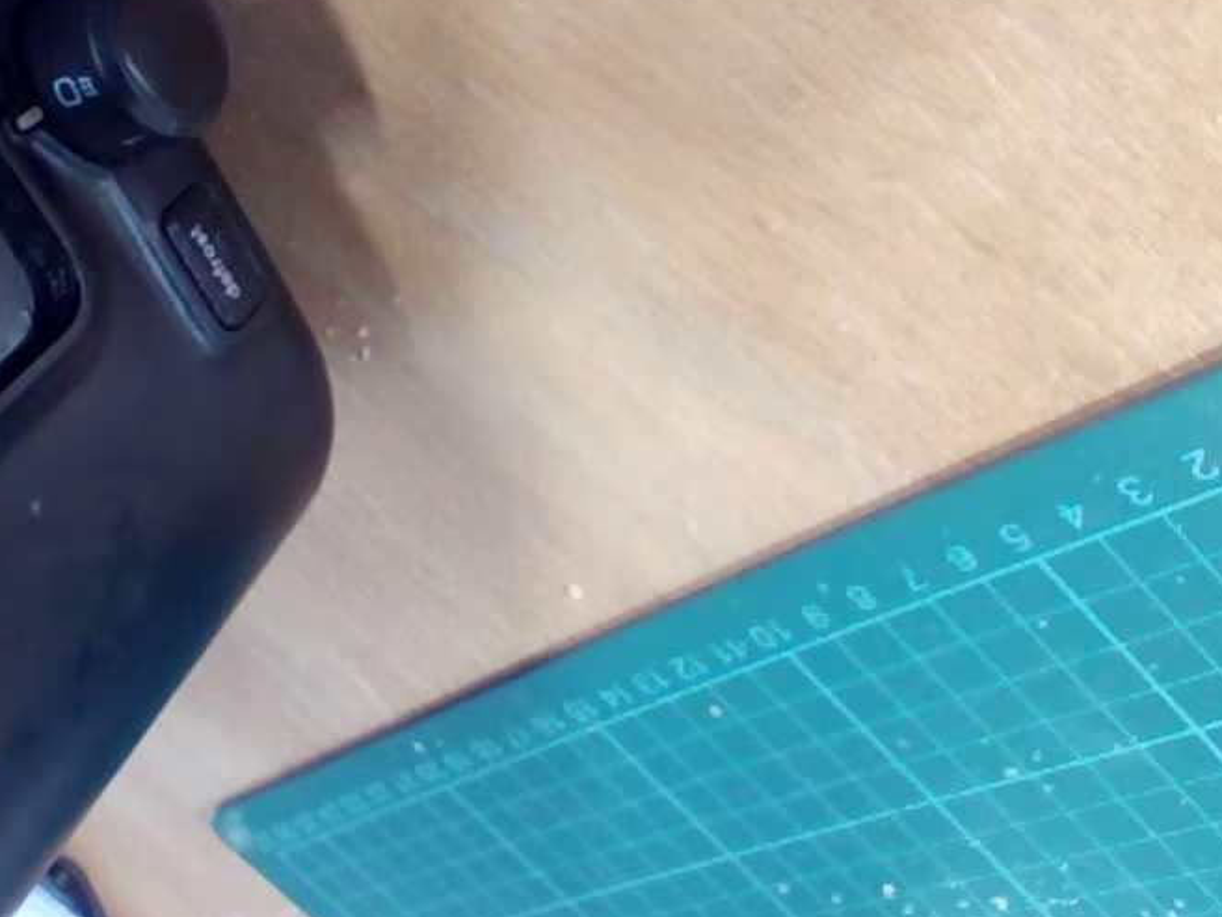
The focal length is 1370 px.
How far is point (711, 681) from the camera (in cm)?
38.8
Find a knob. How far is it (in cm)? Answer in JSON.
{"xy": [125, 49], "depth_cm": 25.7}
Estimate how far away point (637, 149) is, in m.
0.304
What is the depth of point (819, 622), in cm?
35.9
